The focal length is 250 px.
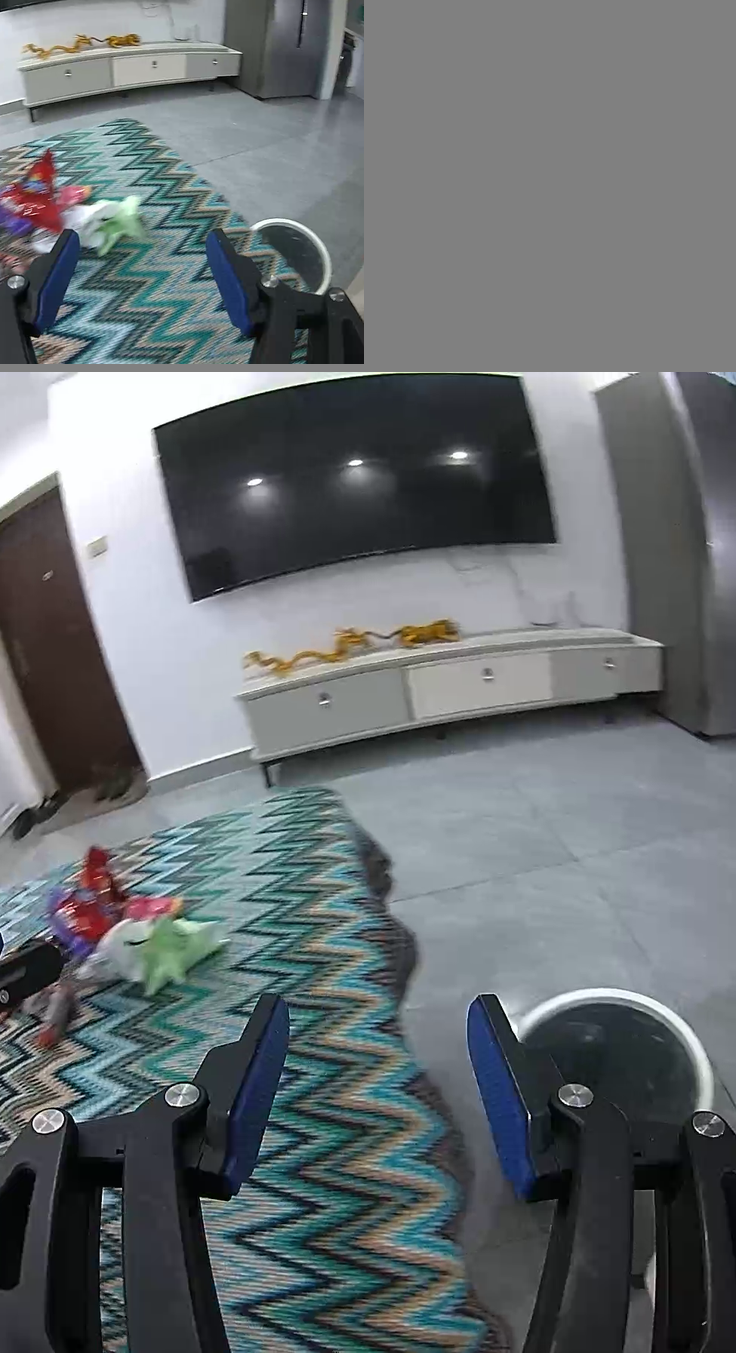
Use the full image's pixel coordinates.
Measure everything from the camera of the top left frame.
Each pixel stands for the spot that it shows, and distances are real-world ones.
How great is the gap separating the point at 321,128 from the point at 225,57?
1.015 meters

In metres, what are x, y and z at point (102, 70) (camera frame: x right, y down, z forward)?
(-0.521, -0.762, 1.497)

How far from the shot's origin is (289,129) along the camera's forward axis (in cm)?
166.7

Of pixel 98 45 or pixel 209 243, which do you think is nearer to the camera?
pixel 209 243

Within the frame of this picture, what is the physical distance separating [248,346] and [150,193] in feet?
0.776

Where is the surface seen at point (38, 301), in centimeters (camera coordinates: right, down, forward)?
(-4.4, 4.0, 6.3)

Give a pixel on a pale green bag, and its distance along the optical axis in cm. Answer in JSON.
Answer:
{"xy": [123, 222], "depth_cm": 24.5}

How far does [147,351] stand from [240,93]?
2250 millimetres

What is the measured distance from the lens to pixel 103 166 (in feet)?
1.261

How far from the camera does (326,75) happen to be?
87.50 inches

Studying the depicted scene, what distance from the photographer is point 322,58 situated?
2.113m

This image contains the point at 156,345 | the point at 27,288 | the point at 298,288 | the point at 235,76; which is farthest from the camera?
the point at 235,76

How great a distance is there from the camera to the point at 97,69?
1.476 meters

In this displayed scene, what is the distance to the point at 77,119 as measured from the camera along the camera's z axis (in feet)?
4.914

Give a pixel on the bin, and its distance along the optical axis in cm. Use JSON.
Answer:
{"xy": [292, 250], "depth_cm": 62.8}

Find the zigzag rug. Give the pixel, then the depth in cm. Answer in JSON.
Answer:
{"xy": [130, 331], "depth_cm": 19.7}

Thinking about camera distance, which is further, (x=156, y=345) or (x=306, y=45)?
(x=306, y=45)

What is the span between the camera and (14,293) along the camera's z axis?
6.1 centimetres

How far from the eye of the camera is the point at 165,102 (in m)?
1.786

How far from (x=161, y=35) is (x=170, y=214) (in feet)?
6.395
